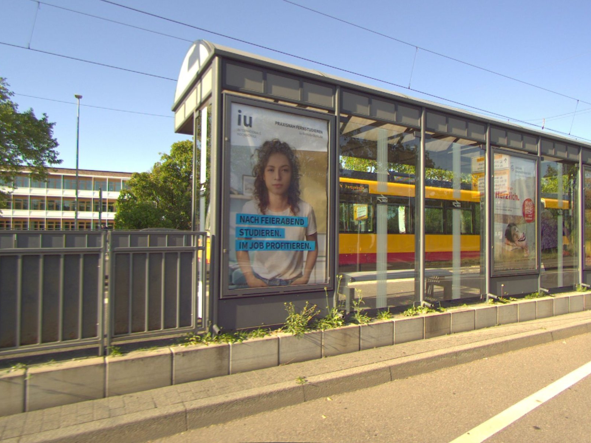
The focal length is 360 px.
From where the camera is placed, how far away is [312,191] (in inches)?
155

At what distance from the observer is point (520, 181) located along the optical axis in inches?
235

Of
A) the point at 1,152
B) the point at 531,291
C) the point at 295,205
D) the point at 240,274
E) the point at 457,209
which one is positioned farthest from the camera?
the point at 1,152

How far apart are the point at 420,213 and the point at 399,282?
7.36 feet

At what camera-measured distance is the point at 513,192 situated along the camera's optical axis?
5.87 m

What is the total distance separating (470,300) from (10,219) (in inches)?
3336

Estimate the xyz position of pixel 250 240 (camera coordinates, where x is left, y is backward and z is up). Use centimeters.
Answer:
(44, -356, -18)

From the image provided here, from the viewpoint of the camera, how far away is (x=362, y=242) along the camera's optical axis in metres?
12.3

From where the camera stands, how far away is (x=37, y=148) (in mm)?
23036

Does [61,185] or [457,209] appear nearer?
[457,209]

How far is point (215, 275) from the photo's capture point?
10.9 feet

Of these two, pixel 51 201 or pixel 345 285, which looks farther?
pixel 51 201

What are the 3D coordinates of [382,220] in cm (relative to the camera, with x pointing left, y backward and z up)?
(-108, -455, 2)

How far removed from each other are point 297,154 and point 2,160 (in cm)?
2424

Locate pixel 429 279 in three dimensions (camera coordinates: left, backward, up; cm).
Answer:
(-204, -563, -86)

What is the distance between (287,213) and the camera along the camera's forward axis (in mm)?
3764

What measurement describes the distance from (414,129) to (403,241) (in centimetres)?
890

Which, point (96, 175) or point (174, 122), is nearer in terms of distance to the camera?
point (174, 122)

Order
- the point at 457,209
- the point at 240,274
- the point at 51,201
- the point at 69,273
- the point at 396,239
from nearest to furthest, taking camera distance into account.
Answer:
the point at 69,273 → the point at 240,274 → the point at 457,209 → the point at 396,239 → the point at 51,201

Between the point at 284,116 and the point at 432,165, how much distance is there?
490 cm

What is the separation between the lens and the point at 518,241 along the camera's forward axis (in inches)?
233

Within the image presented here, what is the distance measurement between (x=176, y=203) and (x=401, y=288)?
107ft

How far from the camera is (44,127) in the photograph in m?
23.0
